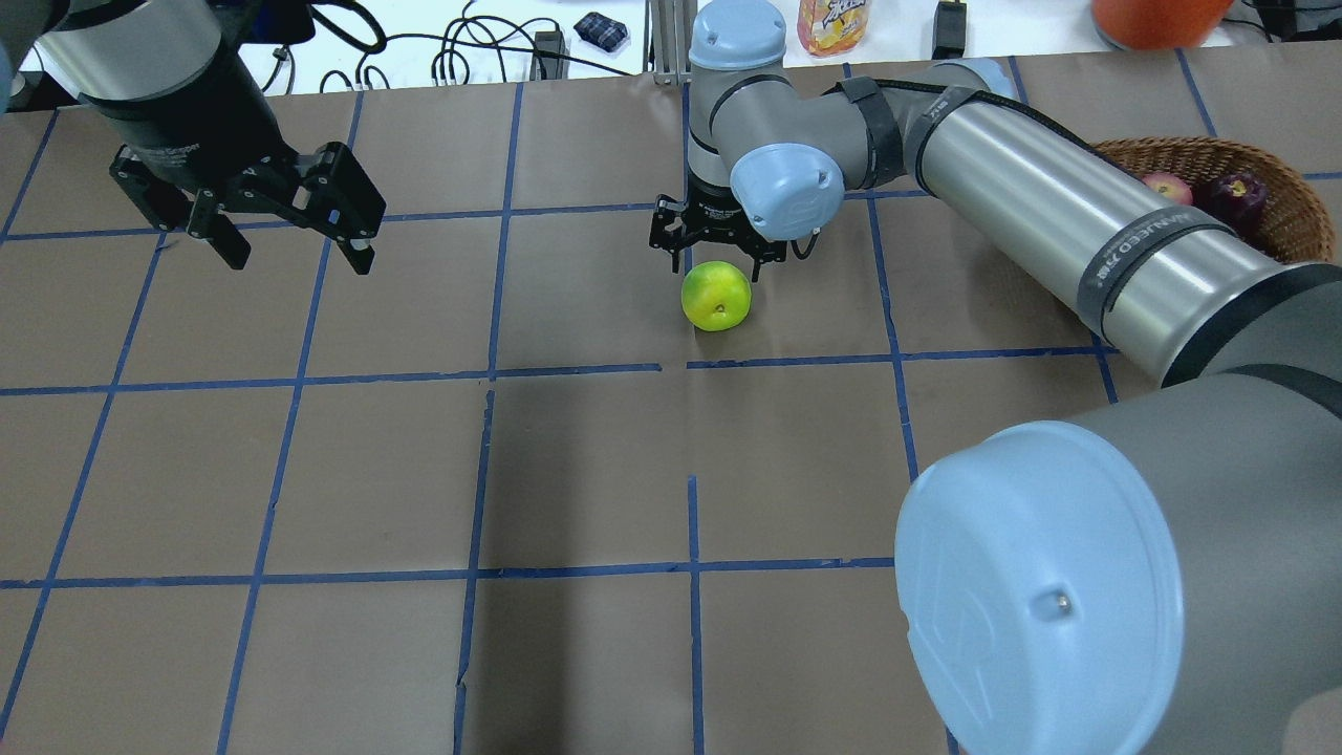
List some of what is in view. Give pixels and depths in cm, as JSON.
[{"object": "black power adapter", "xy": [949, 16], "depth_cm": 117.7}, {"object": "dark blue checkered pouch", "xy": [603, 34], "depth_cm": 120.7}, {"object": "orange round object", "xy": [1144, 24], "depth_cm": 109.7}, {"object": "orange snack bag", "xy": [825, 27], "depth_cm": 114.2}]
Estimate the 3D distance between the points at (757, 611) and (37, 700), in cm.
76.2
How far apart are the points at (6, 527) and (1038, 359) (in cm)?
121.3
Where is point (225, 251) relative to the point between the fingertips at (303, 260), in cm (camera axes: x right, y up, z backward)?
-4.4, 0.3, 1.9
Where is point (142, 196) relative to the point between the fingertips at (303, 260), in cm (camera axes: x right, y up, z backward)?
-6.5, 2.9, 6.9
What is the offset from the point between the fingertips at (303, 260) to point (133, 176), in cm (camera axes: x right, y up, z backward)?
-6.0, 3.7, 8.3
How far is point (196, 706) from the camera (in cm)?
75.1
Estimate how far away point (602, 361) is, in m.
0.894
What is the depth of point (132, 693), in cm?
76.8
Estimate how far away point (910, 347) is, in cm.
87.5
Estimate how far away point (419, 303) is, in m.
0.942
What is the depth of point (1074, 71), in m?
1.039
